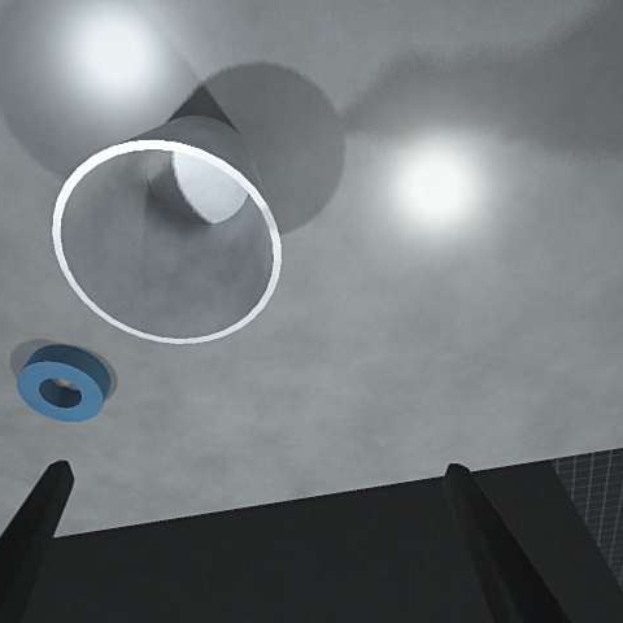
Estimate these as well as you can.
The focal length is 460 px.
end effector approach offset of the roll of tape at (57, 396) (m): 0.20
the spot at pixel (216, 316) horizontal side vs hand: left
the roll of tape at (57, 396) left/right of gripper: left
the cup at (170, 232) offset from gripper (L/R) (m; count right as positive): -0.05
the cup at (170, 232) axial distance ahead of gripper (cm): 18
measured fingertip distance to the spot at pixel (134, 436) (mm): 330
